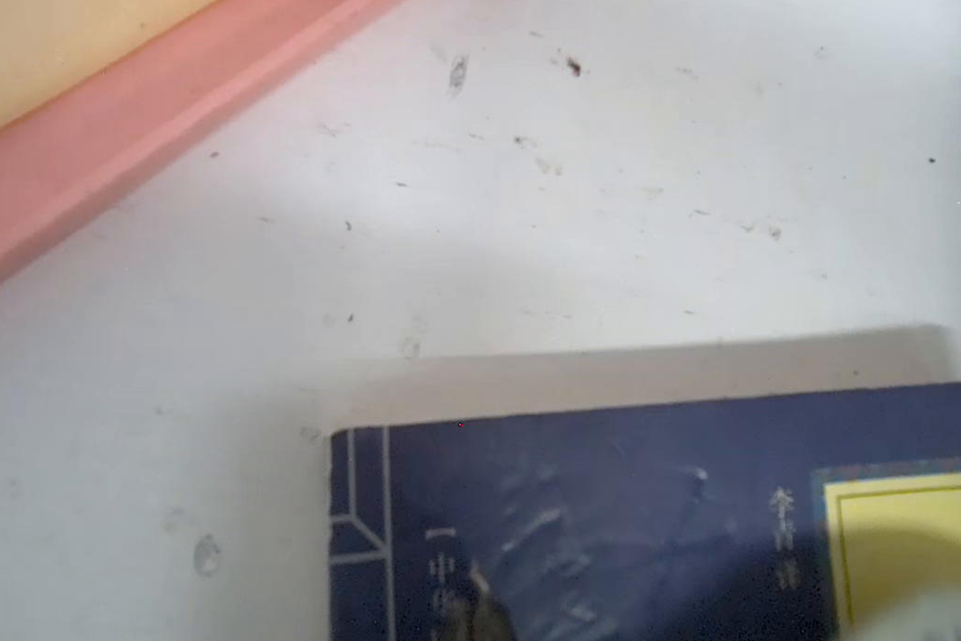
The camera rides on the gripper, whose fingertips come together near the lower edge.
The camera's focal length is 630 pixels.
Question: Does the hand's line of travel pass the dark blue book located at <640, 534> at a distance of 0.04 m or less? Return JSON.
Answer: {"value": true}

